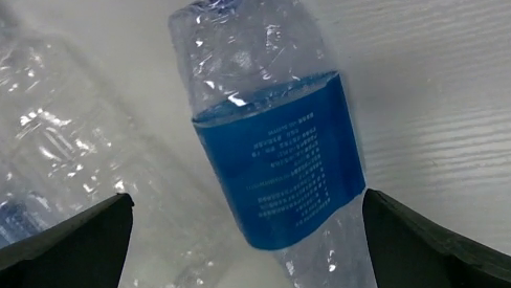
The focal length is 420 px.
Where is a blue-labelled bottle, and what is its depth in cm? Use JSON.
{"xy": [261, 76], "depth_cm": 17.9}
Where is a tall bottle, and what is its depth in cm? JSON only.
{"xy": [48, 115], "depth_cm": 25.8}
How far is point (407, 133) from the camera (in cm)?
20.9
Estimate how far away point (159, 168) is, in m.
0.26
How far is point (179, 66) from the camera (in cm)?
22.5
